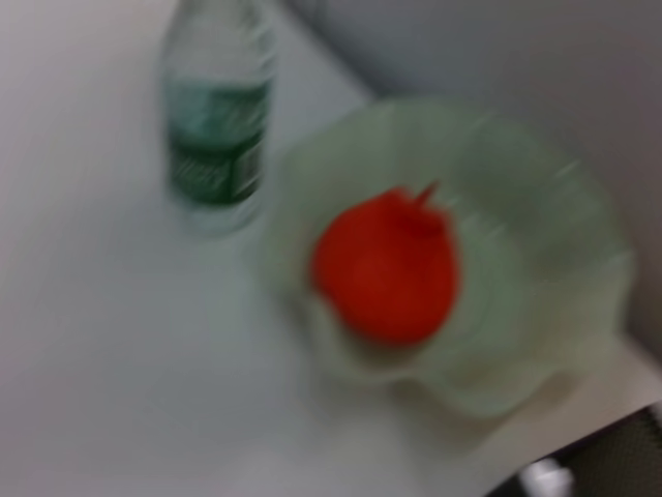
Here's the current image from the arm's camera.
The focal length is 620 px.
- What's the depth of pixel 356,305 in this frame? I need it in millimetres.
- about 340 millimetres
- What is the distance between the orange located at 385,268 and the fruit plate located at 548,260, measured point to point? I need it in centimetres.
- about 13.0 centimetres
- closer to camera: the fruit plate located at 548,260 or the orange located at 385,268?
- the orange
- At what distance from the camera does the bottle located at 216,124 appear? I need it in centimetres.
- about 32.9 centimetres
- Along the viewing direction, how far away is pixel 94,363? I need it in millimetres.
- about 345 millimetres
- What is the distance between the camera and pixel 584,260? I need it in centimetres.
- about 38.9 centimetres
